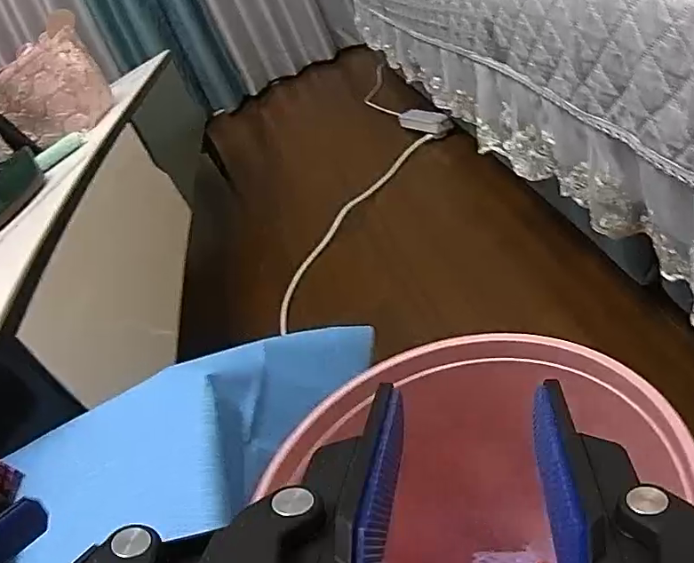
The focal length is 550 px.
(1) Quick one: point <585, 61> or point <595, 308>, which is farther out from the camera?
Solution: point <595, 308>
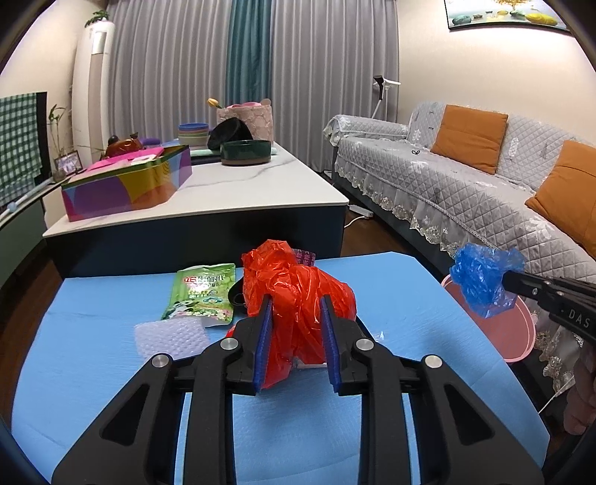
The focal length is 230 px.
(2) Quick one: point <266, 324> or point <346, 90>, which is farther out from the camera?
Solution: point <346, 90>
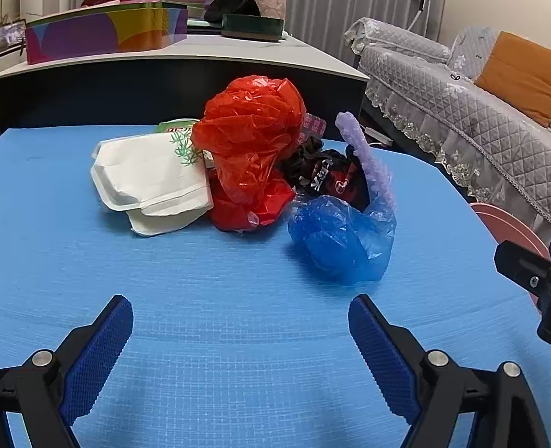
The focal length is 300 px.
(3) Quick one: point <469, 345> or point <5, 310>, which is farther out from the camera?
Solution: point <469, 345>
